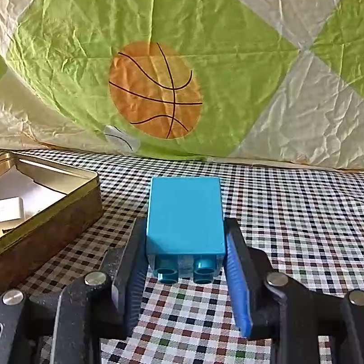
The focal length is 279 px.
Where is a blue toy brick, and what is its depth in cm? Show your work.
Location: (185, 216)
Endpoints: (185, 177), (186, 279)
Span in the image = √((186 - 185)² + (279 - 177)²) = 102 px
Physical span ≈ 4.5 cm
Depth = focal length · physical span / span in the image = 279 · 4.5 / 102 = 12.3 cm
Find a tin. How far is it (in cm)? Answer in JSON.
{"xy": [36, 239], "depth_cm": 22.2}
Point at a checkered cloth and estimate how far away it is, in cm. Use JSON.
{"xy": [339, 241], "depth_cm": 27.5}
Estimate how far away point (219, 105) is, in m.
0.436
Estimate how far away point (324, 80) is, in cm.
40.5
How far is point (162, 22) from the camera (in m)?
0.399
